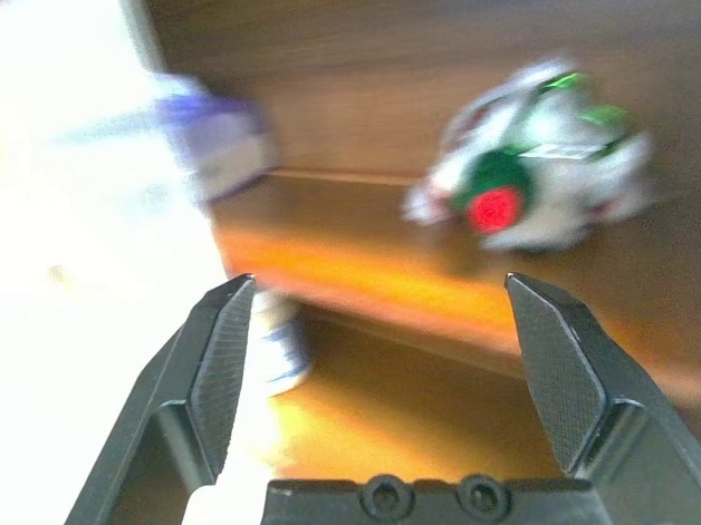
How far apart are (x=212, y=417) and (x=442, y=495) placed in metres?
0.041

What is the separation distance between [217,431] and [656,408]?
0.074 meters

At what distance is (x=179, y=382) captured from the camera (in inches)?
2.85

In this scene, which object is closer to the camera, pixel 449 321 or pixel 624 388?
pixel 624 388

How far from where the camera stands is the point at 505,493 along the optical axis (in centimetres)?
6.5

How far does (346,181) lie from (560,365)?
435mm

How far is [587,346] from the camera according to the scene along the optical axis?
0.080m

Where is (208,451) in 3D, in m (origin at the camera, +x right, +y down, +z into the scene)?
(-0.025, 0.034, 0.077)

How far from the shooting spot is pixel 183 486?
76mm

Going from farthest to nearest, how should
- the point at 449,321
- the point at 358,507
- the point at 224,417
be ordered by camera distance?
1. the point at 449,321
2. the point at 224,417
3. the point at 358,507

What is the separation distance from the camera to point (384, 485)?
2.62 inches

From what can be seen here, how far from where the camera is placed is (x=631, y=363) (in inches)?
3.00

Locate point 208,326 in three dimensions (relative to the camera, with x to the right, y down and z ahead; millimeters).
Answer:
(-27, 12, 84)

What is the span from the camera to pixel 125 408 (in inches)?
2.74

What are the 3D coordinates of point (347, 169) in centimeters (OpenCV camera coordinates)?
(-0.3, -10.7, 50.7)

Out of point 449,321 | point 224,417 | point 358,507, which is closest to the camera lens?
point 358,507

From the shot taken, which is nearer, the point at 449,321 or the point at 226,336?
the point at 226,336

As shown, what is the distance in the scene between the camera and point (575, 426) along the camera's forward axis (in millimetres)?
80

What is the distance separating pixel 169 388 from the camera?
0.071 metres

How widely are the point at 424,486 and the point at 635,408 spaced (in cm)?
3.6

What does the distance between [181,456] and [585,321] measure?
79 mm
